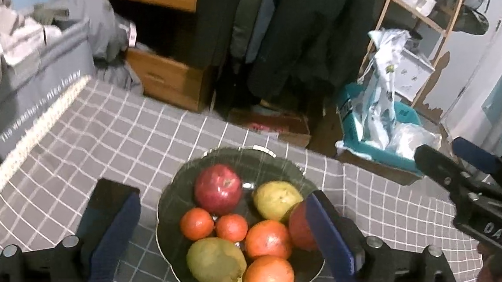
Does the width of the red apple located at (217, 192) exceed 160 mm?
Nope.
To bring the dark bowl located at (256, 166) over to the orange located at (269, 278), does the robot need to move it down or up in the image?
Down.
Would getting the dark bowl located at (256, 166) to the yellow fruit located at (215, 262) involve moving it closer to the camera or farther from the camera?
Closer.
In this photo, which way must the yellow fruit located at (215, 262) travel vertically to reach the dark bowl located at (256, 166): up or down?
Up.
